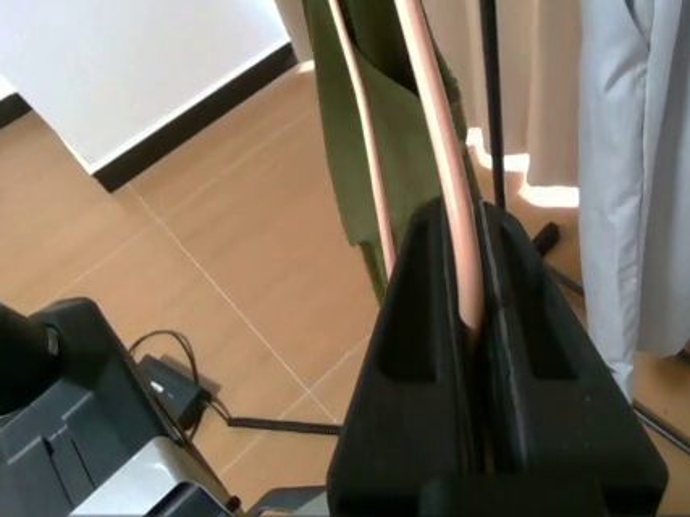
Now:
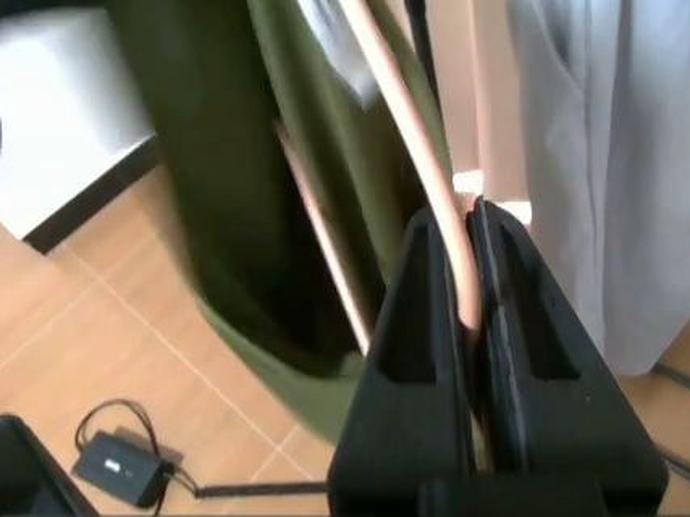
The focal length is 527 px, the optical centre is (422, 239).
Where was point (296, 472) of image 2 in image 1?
[323, 415]
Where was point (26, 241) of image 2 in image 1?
[96, 177]
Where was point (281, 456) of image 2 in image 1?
[311, 398]
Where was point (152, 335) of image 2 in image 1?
[202, 275]
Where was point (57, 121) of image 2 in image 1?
[133, 68]
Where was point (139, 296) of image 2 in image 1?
[193, 239]
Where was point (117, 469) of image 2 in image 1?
[160, 390]
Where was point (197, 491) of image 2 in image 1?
[230, 420]
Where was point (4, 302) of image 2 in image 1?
[71, 232]
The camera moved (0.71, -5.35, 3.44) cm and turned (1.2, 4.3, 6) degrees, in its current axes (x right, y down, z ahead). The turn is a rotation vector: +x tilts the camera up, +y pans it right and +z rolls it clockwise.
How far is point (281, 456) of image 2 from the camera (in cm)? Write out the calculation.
Match in image 1: (311, 398)
Lens distortion: small
Without the rotation = (311, 398) rotated by (-1.2, -4.3, -6) degrees = (287, 426)
Parallax in y = 426 - 456 = -30 px
Pixels from centre = 426 - 239 = 187 px
Depth = (focal length * move down - pixels from centre * move ahead) / parallax = (527 * (-5.35) - 187 * 3.44) / (-30) = (-2819.45 - 643.28) / (-30) = -3462.73 / (-30) = 115.4 cm
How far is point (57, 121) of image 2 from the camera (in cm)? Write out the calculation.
Match in image 1: (133, 68)
Lens distortion: small
Without the rotation = (133, 68) rotated by (-1.2, -4.3, -6) degrees = (65, 107)
Parallax in y = 107 - 121 = -14 px
Pixels from centre = 107 - 239 = -132 px
Depth = (focal length * move down - pixels from centre * move ahead) / parallax = (527 * (-5.35) - (-132) * 3.44) / (-14) = (-2819.45 - (-454.08)) / (-14) = -2365.37 / (-14) = 169.0 cm
